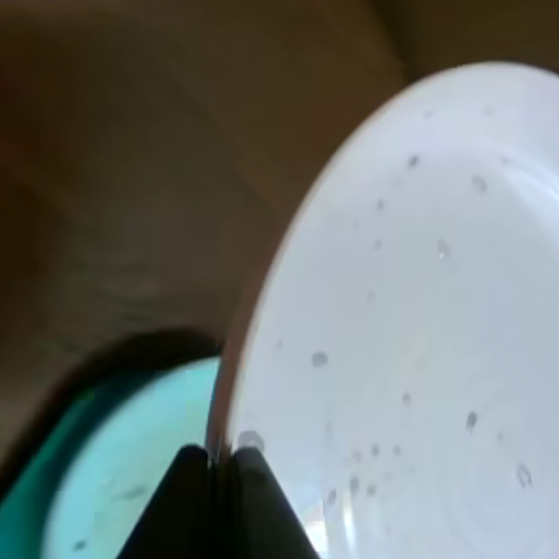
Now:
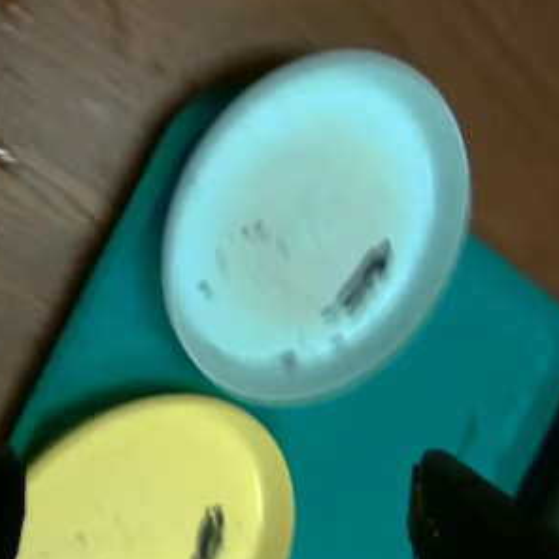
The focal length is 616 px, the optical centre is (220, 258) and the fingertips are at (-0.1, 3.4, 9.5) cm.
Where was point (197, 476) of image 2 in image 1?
out of view
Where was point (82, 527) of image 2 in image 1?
out of view
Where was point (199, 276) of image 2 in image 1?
[77, 538]
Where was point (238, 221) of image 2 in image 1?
[122, 489]
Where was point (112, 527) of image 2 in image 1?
out of view
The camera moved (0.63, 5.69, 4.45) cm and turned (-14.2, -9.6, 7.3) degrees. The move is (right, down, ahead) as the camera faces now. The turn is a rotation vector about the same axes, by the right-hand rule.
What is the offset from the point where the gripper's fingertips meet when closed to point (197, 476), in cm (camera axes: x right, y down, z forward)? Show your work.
Match in image 1: out of view, so can't triangulate
Depth by eye ≈ 34.1 cm
Right of the camera = (x − centre x) × depth / focal length = (197 − 220) × 34.1 / 616 = -1.3 cm
Down from the camera = (y − centre y) × depth / focal length = (476 − 258) × 34.1 / 616 = 12.1 cm
Offset = (right, down, depth) − fingertips = (-1.3, 12.1, 34.1) − (-0.1, 3.4, 9.5) = (-1.2, 8.7, 24.6) cm
Would the fingertips close on that exact spot? no
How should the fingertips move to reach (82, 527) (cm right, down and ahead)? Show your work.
Match in image 1: out of view, so can't triangulate
Depth by eye ≈ 31.1 cm
Right of the camera = (x − centre x) × depth / focal length = (82 − 220) × 31.1 / 616 = -7.0 cm
Down from the camera = (y − centre y) × depth / focal length = (527 − 258) × 31.1 / 616 = 13.6 cm
Offset = (right, down, depth) − fingertips = (-7.0, 13.6, 31.1) − (-0.1, 3.4, 9.5) = (-6.9, 10.2, 21.6) cm
Would the fingertips close on that exact spot? no
